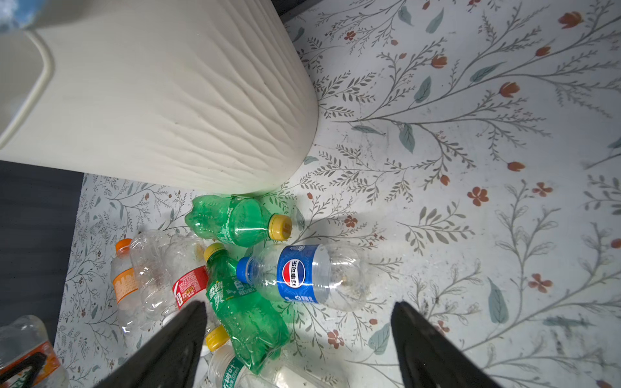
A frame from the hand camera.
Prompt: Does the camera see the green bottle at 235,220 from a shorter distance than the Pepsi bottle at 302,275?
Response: Nope

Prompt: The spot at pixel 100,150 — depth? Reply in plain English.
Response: About 14.3 cm.

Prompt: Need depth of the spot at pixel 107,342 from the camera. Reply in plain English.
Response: I'd say 44.2 cm.

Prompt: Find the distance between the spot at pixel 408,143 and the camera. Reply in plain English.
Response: Around 25.1 cm.

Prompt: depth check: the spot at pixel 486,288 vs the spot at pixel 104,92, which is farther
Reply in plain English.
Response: The spot at pixel 486,288 is the farther one.

